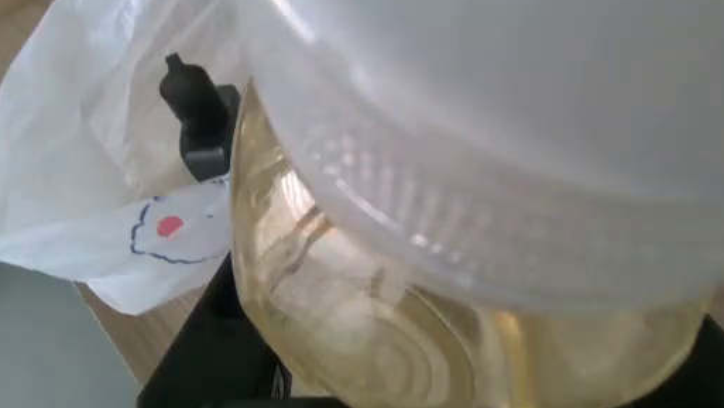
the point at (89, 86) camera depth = 316 millimeters.
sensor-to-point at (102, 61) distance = 314 millimeters.
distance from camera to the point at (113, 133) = 345 millimeters.
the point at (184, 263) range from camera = 293 millimeters.
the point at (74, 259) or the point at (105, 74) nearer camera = The point at (74, 259).
